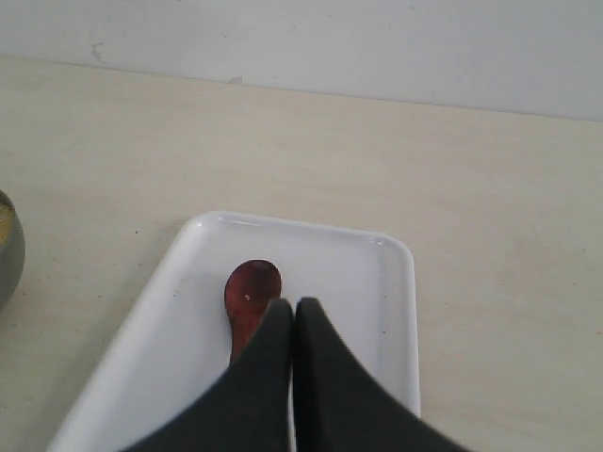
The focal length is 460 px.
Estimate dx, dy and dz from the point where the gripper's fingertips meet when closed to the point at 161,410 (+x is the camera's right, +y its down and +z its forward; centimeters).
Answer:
(-8.2, 9.0, 16.0)

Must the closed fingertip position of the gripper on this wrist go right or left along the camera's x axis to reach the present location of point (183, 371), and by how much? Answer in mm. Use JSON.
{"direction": "left", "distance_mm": 75}

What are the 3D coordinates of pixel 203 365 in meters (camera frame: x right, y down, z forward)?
(-0.063, 0.105, 0.305)

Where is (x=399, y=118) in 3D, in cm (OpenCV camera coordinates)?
(13.3, -11.7, 62.0)

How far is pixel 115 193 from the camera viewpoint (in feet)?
1.498

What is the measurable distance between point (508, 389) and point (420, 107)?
1.418 ft

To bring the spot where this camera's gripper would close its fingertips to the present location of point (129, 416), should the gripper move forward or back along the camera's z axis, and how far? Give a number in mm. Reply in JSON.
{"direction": "forward", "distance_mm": 156}

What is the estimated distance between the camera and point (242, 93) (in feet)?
2.176

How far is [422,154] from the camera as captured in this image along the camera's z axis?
54.4 centimetres

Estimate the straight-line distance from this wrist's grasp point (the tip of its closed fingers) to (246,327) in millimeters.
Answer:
211

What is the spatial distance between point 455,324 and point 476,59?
0.404 metres

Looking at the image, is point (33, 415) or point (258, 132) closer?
point (33, 415)

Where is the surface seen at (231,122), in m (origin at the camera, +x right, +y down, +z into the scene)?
(-0.087, -0.105, 0.589)

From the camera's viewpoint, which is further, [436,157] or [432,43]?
[432,43]

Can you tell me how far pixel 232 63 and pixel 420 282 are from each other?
17.23 inches

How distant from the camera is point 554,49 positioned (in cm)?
58.8

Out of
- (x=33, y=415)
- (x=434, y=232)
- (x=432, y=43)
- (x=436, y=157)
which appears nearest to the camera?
(x=33, y=415)

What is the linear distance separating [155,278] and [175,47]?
41.8 cm

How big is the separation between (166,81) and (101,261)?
382 millimetres

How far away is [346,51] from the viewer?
633mm

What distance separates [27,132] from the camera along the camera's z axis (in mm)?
545

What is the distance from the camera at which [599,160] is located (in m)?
0.548

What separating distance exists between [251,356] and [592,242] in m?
0.440

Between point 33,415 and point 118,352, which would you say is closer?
point 33,415

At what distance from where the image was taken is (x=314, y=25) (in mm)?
618

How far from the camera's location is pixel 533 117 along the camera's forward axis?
63.6 cm

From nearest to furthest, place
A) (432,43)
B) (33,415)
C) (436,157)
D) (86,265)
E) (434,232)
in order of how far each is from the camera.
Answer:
(33,415) < (86,265) < (434,232) < (436,157) < (432,43)
